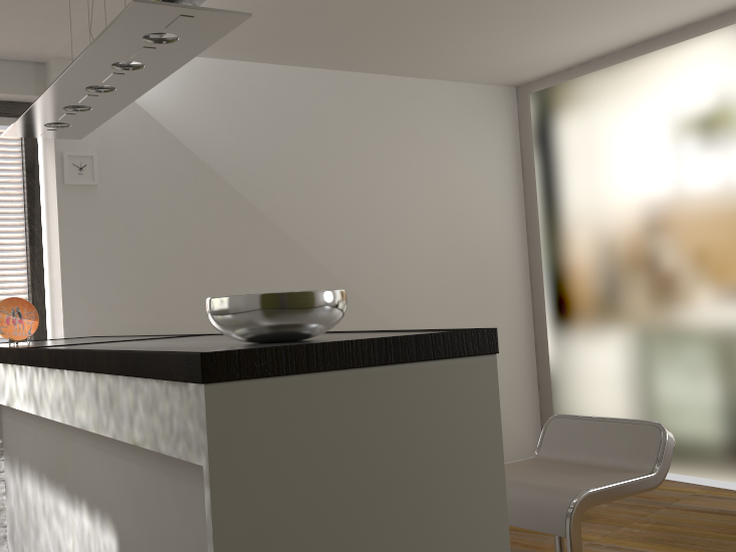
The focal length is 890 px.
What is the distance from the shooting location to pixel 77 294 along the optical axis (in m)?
4.79

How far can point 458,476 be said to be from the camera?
5.87ft

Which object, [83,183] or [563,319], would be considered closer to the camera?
[83,183]

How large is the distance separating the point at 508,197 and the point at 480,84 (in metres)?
0.84

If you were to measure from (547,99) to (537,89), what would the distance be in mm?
152

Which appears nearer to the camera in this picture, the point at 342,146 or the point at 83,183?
the point at 83,183

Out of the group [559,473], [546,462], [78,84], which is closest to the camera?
[559,473]

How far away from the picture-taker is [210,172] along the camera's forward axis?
17.3 ft

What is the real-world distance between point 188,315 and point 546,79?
311cm

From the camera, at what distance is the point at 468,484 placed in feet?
5.90

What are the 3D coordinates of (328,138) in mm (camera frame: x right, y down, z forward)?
(-254, -894, 5749)

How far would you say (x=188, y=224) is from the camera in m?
5.18

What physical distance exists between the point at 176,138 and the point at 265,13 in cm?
99

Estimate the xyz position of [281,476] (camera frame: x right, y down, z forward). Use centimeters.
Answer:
(-15, 35, 157)

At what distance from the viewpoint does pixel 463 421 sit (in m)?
1.80

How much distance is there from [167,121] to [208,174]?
0.39m

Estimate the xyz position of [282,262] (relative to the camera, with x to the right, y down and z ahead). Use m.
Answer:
(-0.53, -0.08, 5.50)

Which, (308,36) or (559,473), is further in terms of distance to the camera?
(308,36)

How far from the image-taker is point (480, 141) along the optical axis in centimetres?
646

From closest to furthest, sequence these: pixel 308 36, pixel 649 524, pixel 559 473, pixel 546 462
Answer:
pixel 559 473, pixel 546 462, pixel 649 524, pixel 308 36

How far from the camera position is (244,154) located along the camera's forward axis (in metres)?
5.41

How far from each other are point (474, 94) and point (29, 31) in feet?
10.6

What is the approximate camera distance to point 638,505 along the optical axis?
505 centimetres
